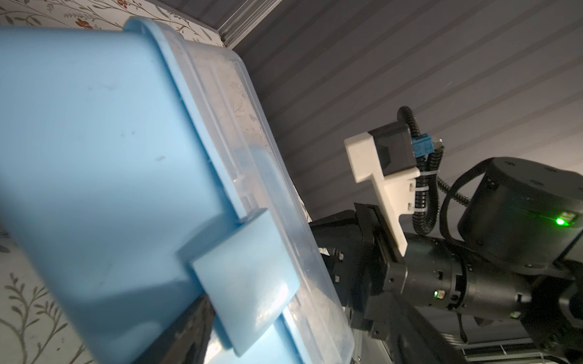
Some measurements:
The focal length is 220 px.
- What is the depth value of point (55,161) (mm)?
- 76 mm
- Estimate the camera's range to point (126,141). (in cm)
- 8.9 cm
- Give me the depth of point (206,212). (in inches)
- 4.0 in
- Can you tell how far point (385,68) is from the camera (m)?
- 0.491 m
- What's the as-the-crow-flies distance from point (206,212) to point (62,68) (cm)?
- 6.9 cm
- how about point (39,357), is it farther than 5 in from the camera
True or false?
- True
